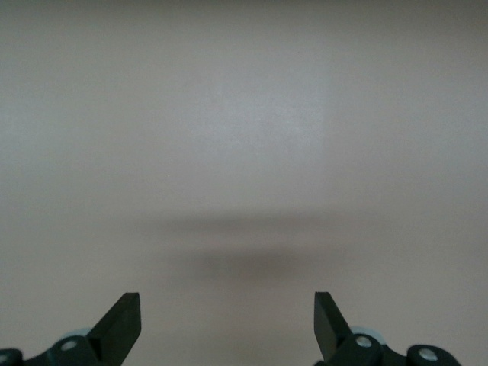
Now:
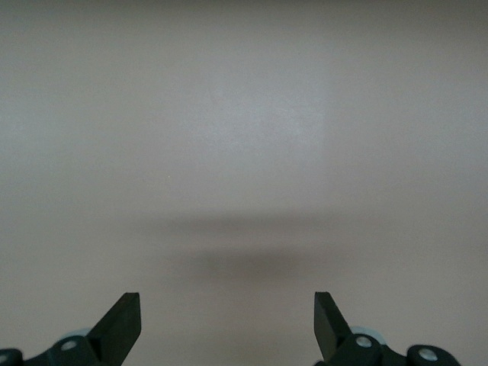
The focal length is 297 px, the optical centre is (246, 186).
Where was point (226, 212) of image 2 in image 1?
[225, 211]
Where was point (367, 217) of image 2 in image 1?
[367, 217]
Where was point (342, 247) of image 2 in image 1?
[342, 246]
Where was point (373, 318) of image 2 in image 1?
[373, 317]
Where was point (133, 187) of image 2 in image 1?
[132, 187]
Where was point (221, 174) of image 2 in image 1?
[221, 174]
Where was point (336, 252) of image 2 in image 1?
[336, 252]
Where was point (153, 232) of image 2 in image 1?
[153, 232]
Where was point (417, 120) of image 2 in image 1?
[417, 120]
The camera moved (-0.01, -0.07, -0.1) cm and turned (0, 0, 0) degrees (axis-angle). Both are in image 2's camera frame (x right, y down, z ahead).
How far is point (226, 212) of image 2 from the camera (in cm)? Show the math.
Same point in image 1: (225, 211)
Lens distortion: small
With the camera's turn undone = (225, 211) rotated by (0, 0, 0) degrees = (225, 211)
Parallax in x = 225 - 226 = -1 px, too small to triangulate
Estimated depth ≈ 52.4 cm
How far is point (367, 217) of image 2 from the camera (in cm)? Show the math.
Same point in image 1: (367, 217)
Lens distortion: small
With the camera's turn undone = (367, 217) rotated by (0, 0, 0) degrees = (367, 217)
Parallax in x = 367 - 367 = 0 px, too small to triangulate
Estimated depth ≈ 51.9 cm
